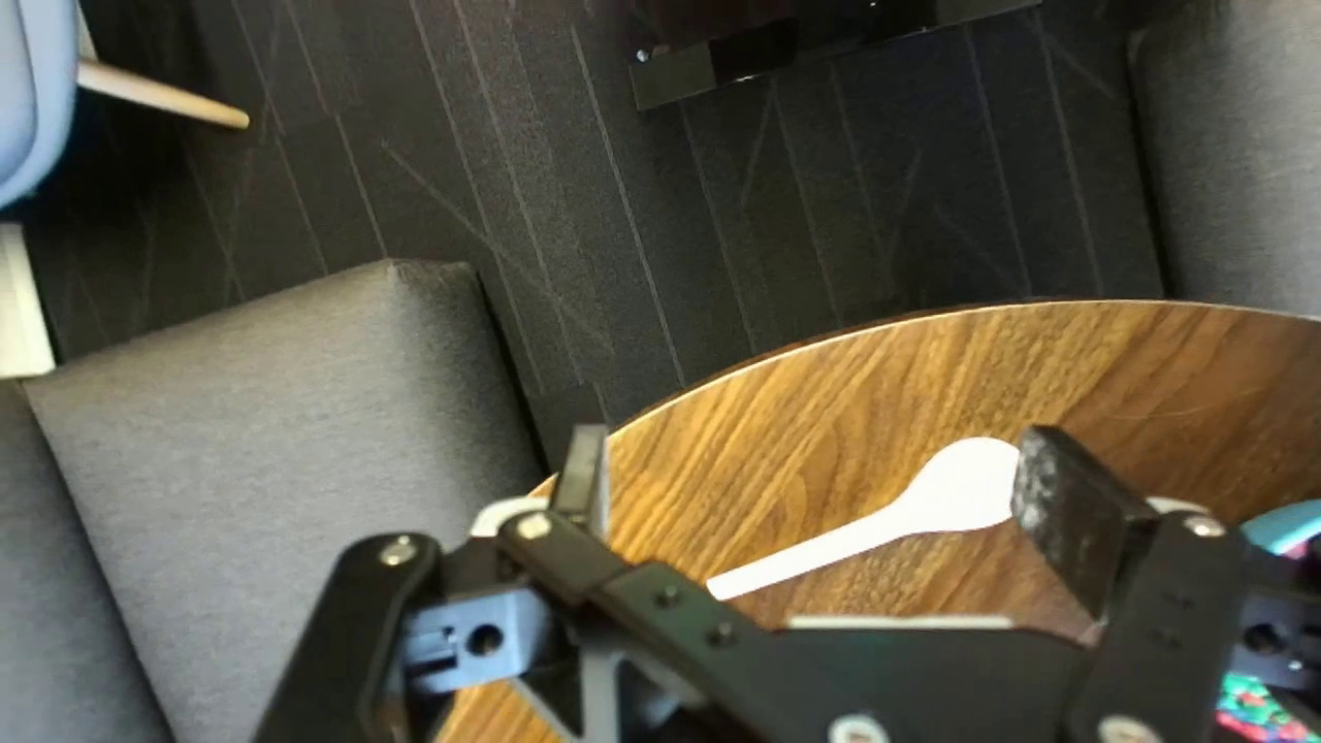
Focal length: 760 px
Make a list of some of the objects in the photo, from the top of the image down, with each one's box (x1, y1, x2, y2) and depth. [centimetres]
1. light blue chair: [0, 0, 249, 208]; 110.1 cm
2. gray armchair: [1131, 0, 1321, 317]; 97.4 cm
3. gray armchair: [0, 261, 544, 743]; 118.5 cm
4. white plastic spoon: [706, 438, 1019, 600]; 31.6 cm

